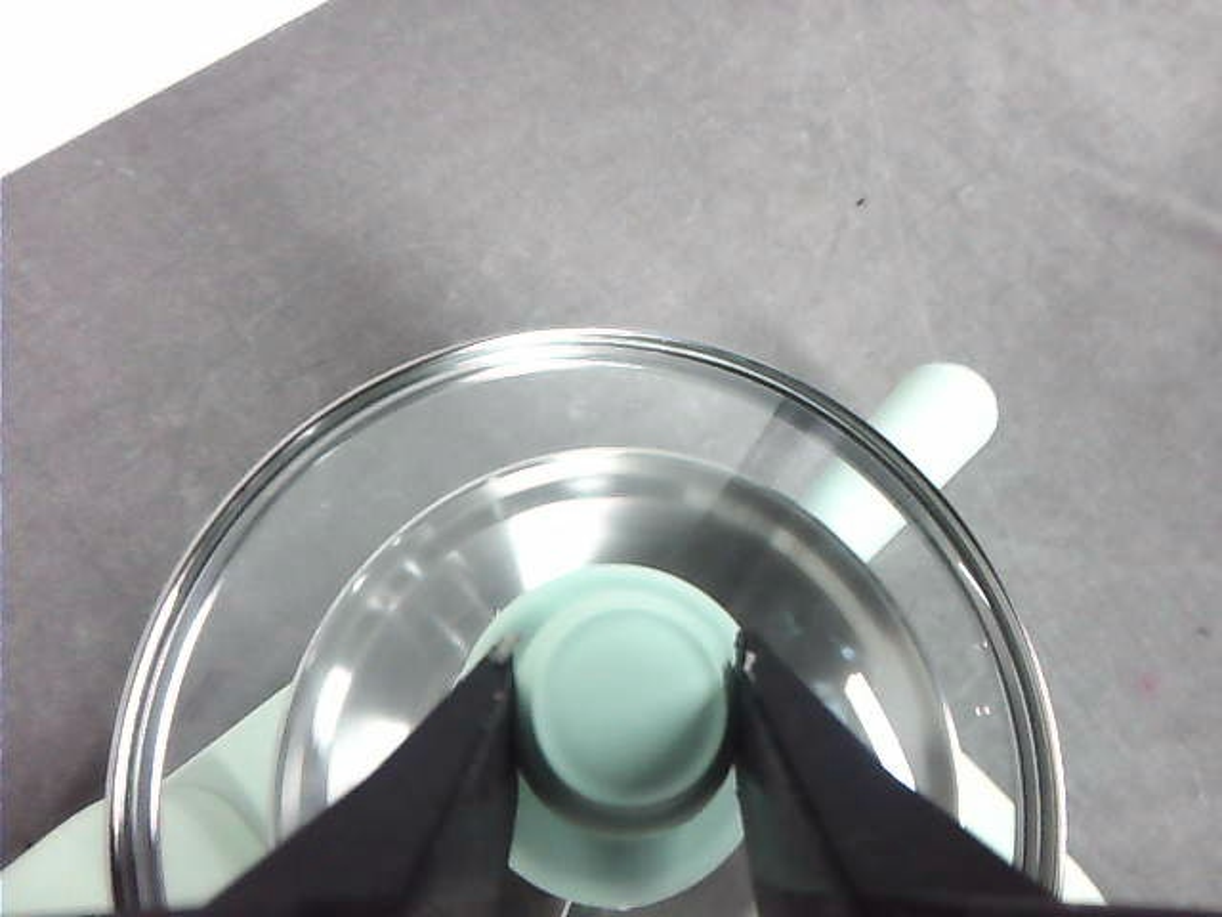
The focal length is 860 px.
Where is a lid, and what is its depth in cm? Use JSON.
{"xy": [592, 495], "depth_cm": 17.7}
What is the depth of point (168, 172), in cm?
43.0
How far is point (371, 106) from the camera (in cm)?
45.4
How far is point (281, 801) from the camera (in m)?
0.158
